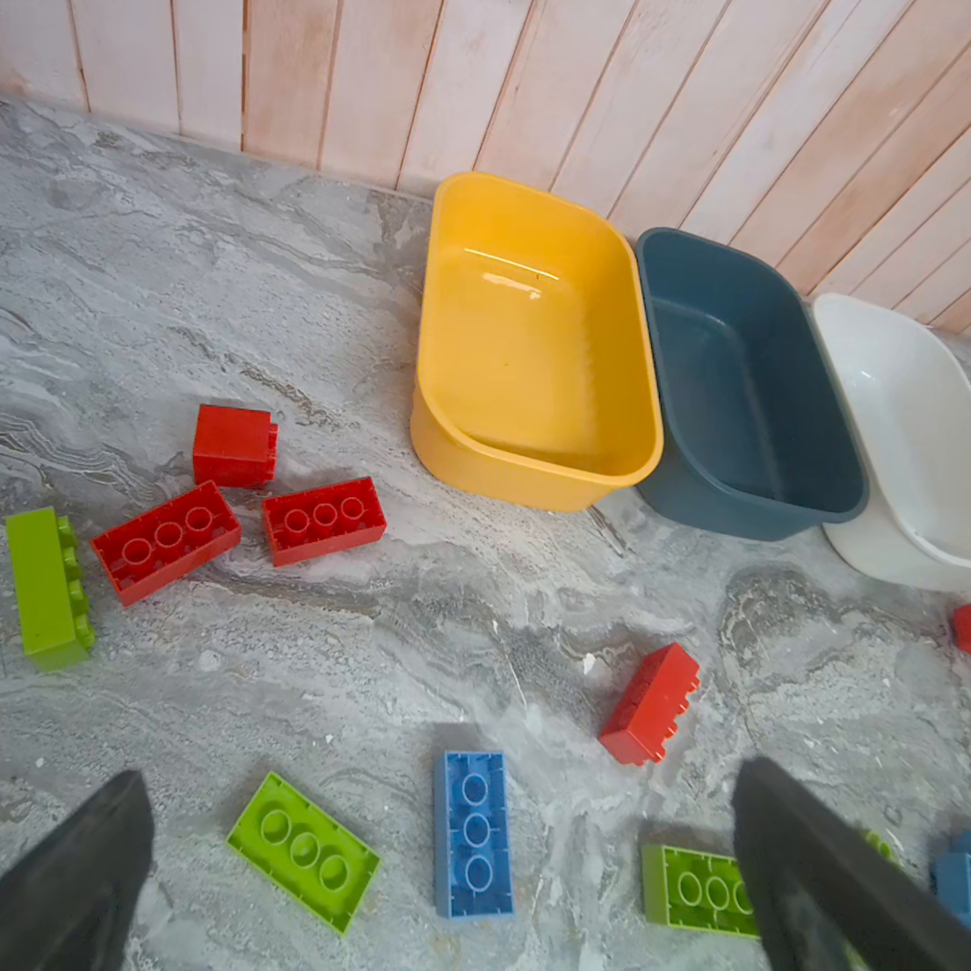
* **side offset the yellow tub at pixel (539,427):** 0.07 m right.
* **side offset the red lego at pixel (638,731):** 0.10 m right.
* **side offset the lime green lego at pixel (58,635):** 0.17 m left.
